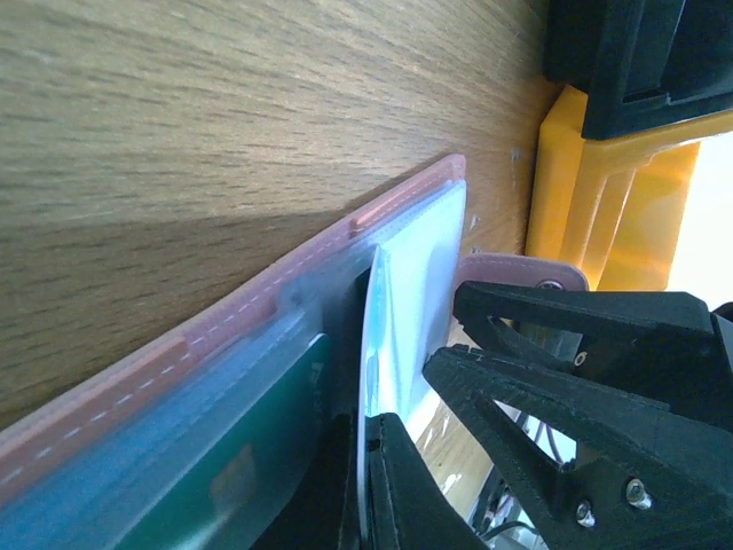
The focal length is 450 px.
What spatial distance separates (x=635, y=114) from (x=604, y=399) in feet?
0.369

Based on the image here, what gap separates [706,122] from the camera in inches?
6.82

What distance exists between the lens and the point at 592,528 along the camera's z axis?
126 millimetres

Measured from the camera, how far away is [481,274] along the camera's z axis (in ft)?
0.523

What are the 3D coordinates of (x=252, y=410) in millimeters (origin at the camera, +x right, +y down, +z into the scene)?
(-18, 21, 73)

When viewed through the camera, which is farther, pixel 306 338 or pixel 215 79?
pixel 306 338

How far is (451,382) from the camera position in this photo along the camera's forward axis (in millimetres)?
132

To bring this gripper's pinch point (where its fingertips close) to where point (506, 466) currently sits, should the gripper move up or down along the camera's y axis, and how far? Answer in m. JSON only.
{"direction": "down", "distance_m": 0.023}

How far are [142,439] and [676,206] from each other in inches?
13.49

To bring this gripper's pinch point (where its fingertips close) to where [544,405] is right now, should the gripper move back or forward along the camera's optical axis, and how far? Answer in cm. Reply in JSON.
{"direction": "forward", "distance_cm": 1.8}

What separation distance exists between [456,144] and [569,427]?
8.3cm

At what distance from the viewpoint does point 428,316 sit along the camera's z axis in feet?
0.436

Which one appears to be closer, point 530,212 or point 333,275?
point 333,275

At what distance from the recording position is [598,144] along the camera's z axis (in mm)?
175

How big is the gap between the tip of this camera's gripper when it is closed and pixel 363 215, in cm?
4.8

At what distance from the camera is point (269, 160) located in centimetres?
6.9

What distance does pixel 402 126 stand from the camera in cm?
10.1

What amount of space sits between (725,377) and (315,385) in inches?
4.60

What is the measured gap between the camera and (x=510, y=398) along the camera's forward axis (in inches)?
4.75

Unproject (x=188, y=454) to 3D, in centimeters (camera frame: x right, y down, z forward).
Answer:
(-2.4, 2.4, 6.1)

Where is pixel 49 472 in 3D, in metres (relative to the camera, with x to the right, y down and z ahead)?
(-0.035, 0.022, 0.050)

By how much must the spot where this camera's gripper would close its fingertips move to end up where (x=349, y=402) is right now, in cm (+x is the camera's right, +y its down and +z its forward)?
(-0.4, -0.5, 1.0)

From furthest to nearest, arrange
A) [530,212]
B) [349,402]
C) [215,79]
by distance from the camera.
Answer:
[530,212] → [349,402] → [215,79]

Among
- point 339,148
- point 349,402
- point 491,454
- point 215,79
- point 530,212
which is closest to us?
point 215,79

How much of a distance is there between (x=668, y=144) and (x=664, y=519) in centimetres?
14.0

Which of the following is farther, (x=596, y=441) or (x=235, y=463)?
(x=596, y=441)

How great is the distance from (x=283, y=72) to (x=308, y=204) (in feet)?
0.073
